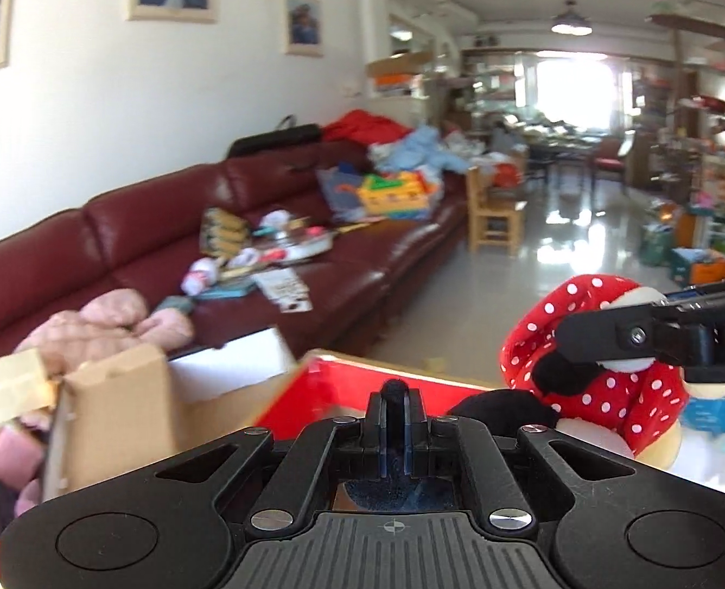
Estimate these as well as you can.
What's the camera-distance offset of the spot at (583, 192) beyond the spot at (298, 255)? [cm] Just the number. 274
What distance is there between the spot at (670, 25) and the spot at (298, 255)? [cm] Just the number. 350
How far into the scene is the spot at (569, 483), counting from the camera? [cm] Just the number. 6
